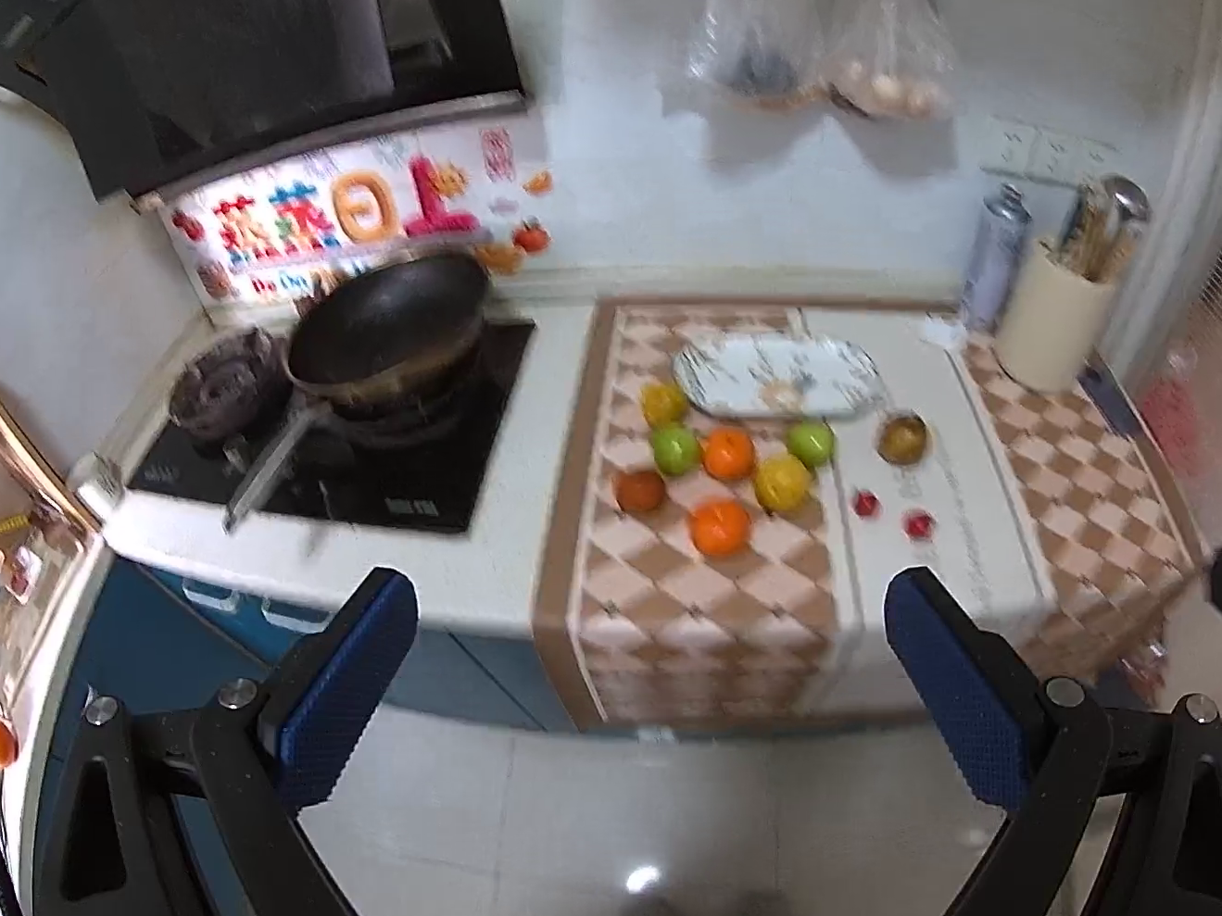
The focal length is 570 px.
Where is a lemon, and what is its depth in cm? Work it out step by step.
Position in the image: (780, 483)
Opposite edges: (753, 483), (812, 483)
Apparent size = 812 - 753 = 59 px
Real size ≈ 6.2 cm
Depth = focal length * real size / apparent size = 570 * 6.2 / 59 = 59.9 cm
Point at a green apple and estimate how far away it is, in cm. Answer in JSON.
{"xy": [811, 440], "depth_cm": 62.4}
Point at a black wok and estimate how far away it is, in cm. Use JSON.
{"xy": [394, 328], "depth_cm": 77.1}
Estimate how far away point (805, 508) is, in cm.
59.8
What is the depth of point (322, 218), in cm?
82.6
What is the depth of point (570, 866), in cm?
88.5
